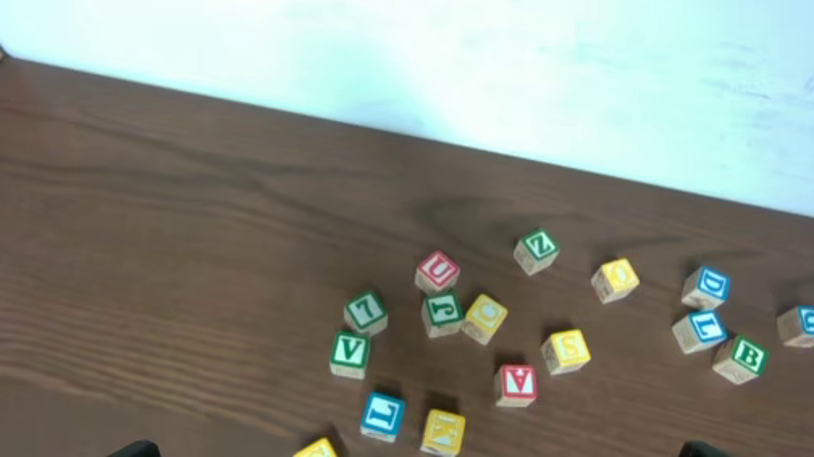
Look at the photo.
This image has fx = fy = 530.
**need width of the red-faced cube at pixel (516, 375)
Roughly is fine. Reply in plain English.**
The red-faced cube at pixel (516, 375) is approximately 4 cm in width.

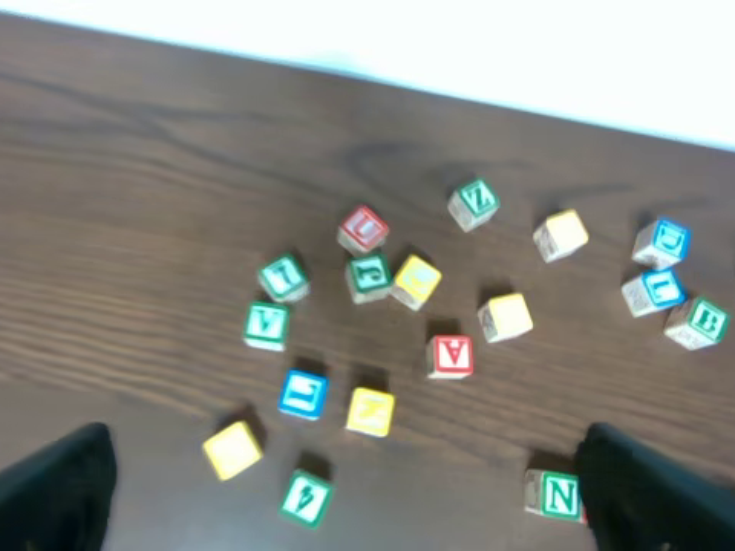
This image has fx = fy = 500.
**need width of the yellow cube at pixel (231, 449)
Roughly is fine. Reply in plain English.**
The yellow cube at pixel (231, 449) is approximately 3 cm in width.

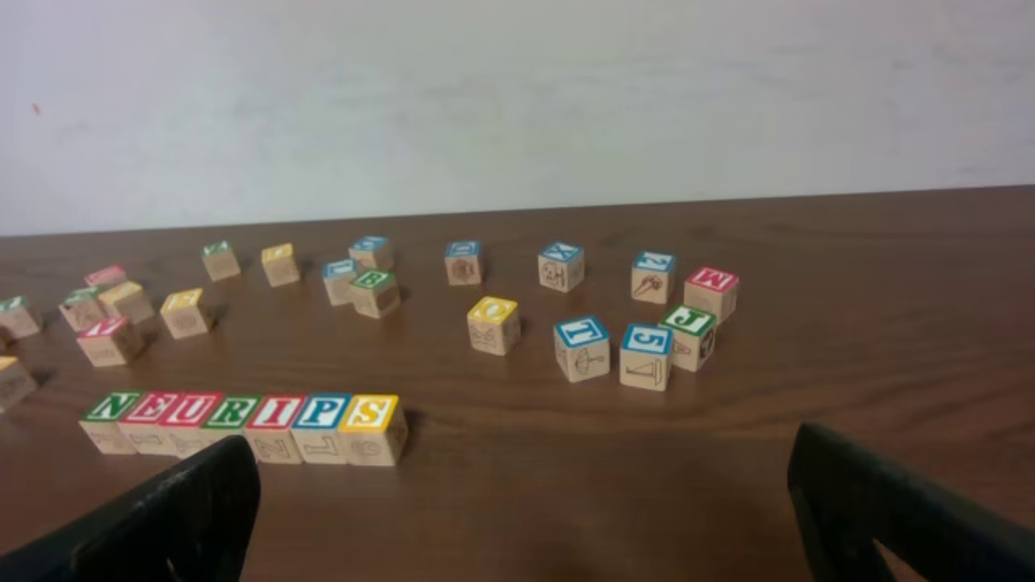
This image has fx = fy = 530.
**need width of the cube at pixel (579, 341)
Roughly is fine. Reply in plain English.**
The cube at pixel (579, 341) is approximately 4 cm in width.

